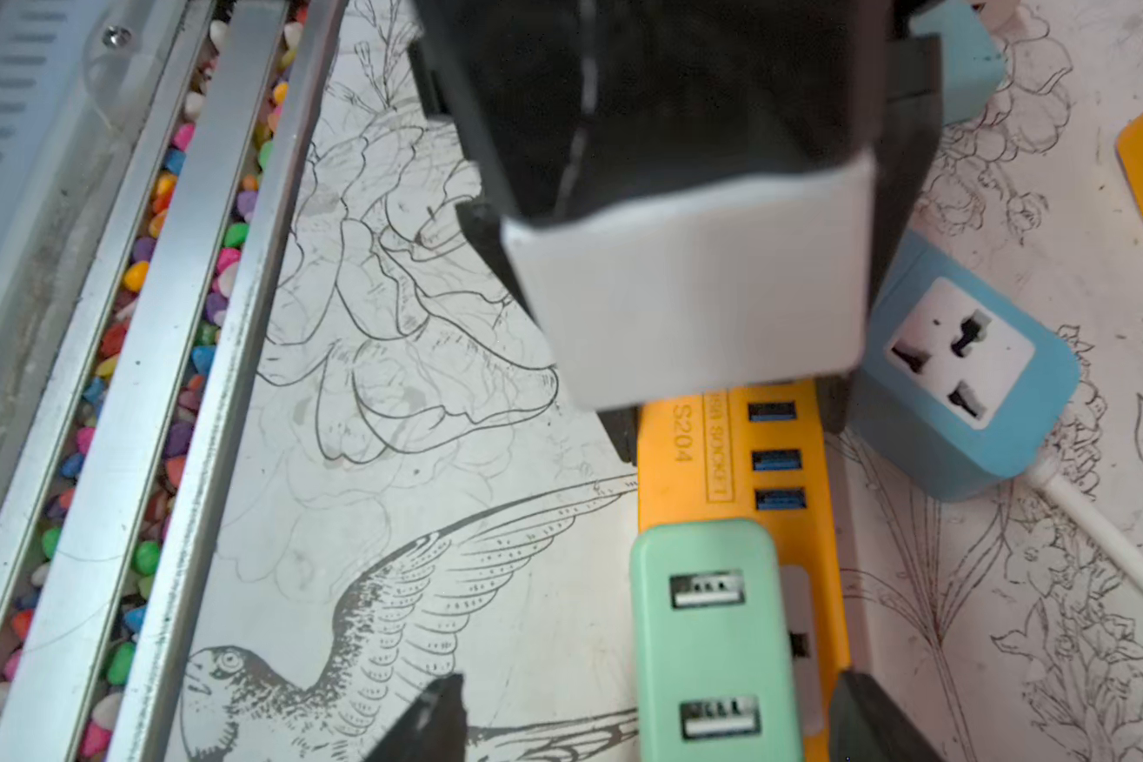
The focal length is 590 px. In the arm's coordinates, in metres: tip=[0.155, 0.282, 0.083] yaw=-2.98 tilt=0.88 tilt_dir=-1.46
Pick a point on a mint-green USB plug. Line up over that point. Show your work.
Mint-green USB plug: at (709, 659)
Going straight down, the gripper lands at: (653, 713)
Error right in the picture ~ 0.009 m
Error up in the picture ~ 0.008 m
Picture right, in the arm's axes = (cos(yaw), sin(yaw)) = (cos(-2.98), sin(-2.98)) = (-0.987, -0.161)
Picture up, in the arm's axes = (-sin(yaw), cos(yaw)) = (0.161, -0.987)
Move = error right * picture right + error up * picture up = 0.009 * (-0.987, -0.161) + 0.008 * (0.161, -0.987) = (-0.008, -0.009) m
Target = tip + move = (0.155, 0.282) + (-0.008, -0.009) = (0.147, 0.273) m
Length of the move = sqrt((-0.008)**2 + (-0.009)**2) = 0.012 m
Already lined up (within 0.02 m)? 0.012 < 0.02, so yes
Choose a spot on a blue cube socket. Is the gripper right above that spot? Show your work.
Blue cube socket: at (966, 364)
Going straight down, the gripper lands at: (653, 713)
Error right in the picture ~ 0.091 m
Error up in the picture ~ 0.079 m
Picture right, in the arm's axes = (cos(yaw), sin(yaw)) = (cos(-2.98), sin(-2.98)) = (-0.987, -0.161)
Picture up, in the arm's axes = (-sin(yaw), cos(yaw)) = (0.161, -0.987)
Move = error right * picture right + error up * picture up = 0.091 * (-0.987, -0.161) + 0.079 * (0.161, -0.987) = (-0.077, -0.093) m
Target = tip + move = (0.155, 0.282) + (-0.077, -0.093) = (0.078, 0.189) m
Length of the move = sqrt((-0.077)**2 + (-0.093)**2) = 0.121 m
Lined up (within 0.02 m)? 0.121 >= 0.02, so no
